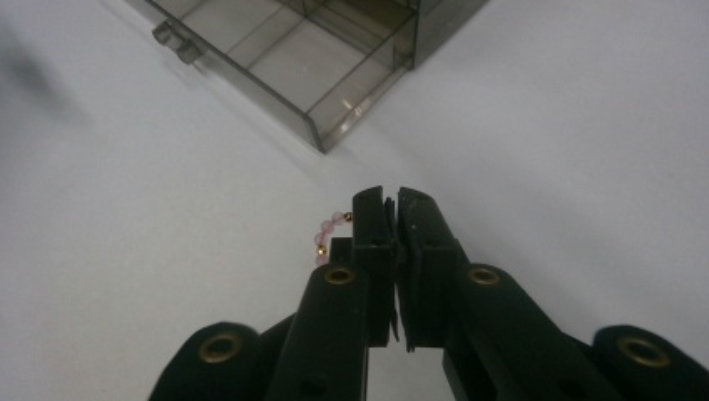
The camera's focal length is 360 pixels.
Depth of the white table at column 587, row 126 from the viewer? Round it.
About 18 cm from the camera.

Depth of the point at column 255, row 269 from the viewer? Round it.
About 17 cm from the camera.

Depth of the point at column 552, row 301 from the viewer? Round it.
About 15 cm from the camera.

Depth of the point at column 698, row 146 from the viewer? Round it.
About 17 cm from the camera.

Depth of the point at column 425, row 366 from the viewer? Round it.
About 15 cm from the camera.

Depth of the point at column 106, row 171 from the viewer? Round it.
About 20 cm from the camera.

